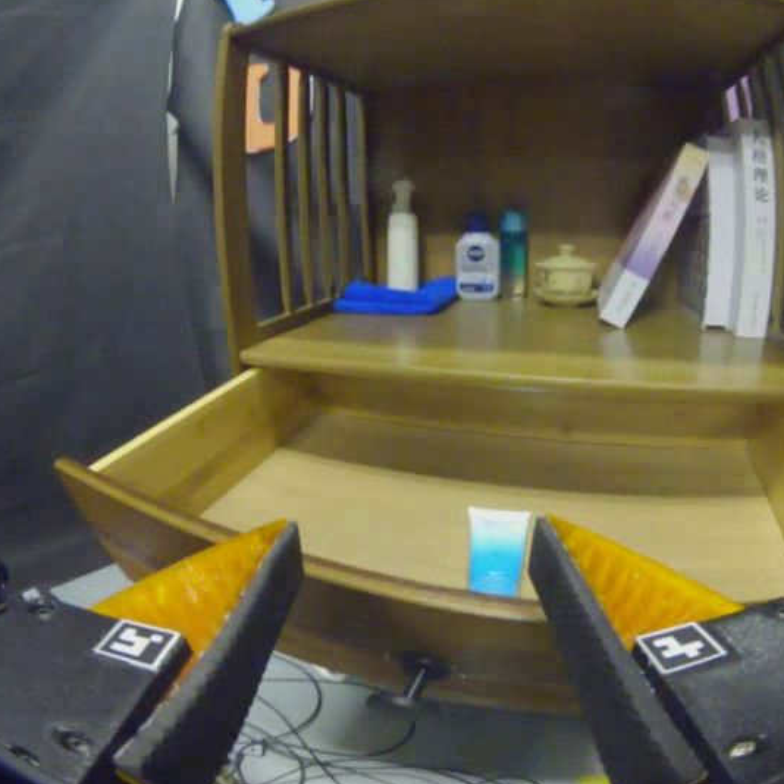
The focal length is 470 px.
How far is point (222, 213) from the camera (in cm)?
40.4
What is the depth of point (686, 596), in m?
0.09
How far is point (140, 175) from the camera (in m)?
1.03
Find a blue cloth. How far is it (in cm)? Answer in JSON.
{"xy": [366, 298], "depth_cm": 60.7}
